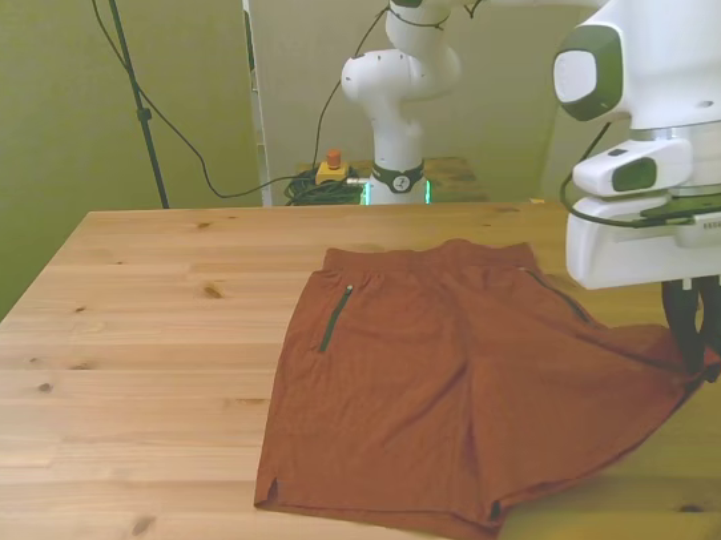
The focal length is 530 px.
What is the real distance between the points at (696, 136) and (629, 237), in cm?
8.7
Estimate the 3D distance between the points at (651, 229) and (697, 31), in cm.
14.6
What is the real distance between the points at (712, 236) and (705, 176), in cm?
5.9
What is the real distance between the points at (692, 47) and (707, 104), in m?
0.04
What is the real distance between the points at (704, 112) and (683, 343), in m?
0.20
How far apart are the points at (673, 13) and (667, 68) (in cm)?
3.6
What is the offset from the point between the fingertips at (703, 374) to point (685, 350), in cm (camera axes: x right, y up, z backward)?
-1.8, 2.1, 0.4
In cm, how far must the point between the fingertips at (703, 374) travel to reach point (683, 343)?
3.3
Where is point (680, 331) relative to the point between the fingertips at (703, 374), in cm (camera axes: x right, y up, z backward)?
-2.3, 3.8, 0.5
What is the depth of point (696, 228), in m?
0.41
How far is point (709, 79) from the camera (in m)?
0.37
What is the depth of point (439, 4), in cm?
77.9
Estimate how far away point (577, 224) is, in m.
0.43
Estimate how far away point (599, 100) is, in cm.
44.2
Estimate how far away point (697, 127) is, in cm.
37.8
